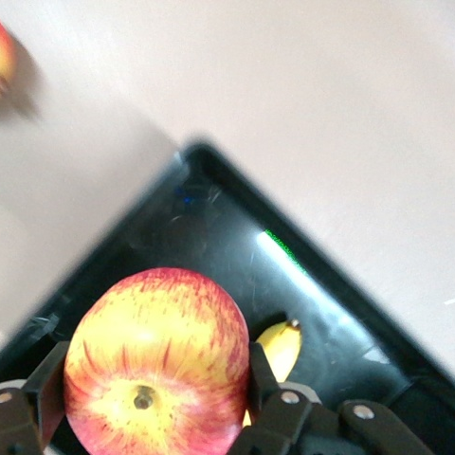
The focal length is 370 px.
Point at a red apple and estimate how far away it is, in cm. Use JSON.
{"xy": [156, 370], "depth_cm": 11.6}
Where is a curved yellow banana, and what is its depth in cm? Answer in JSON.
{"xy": [281, 338], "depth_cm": 32.9}
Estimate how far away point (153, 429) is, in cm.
12.2
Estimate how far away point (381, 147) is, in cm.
33.6
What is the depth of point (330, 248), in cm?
34.9
